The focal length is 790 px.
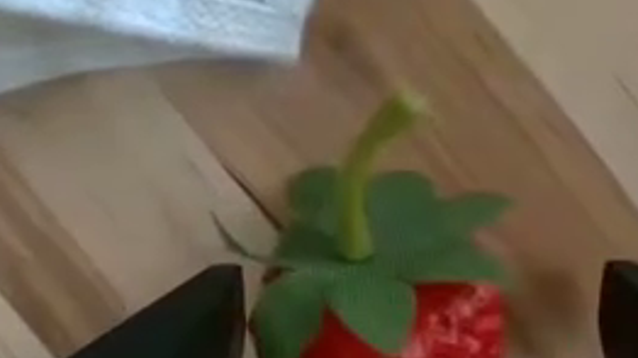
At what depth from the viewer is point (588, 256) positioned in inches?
4.40

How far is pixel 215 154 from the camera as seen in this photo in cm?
12.0

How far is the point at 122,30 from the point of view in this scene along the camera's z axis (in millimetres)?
88

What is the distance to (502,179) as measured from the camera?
112mm

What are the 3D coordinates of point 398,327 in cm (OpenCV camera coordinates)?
(0.9, 1.7, 9.3)

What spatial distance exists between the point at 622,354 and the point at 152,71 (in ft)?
0.250

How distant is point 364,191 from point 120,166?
0.132 ft

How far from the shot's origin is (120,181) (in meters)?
0.123

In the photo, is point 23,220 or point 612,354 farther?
point 23,220

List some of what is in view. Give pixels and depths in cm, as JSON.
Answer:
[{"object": "strawberry", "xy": [383, 339], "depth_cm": 9.3}]

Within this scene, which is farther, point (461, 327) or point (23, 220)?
point (23, 220)

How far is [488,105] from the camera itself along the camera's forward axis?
110mm

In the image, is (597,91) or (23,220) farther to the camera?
(23,220)

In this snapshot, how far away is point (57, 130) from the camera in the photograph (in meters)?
0.124

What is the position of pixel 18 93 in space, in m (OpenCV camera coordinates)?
(-0.046, -0.013, 0.124)

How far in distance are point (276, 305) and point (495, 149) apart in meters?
0.038

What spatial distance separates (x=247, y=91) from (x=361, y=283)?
3.7cm

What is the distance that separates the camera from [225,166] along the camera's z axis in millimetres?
120
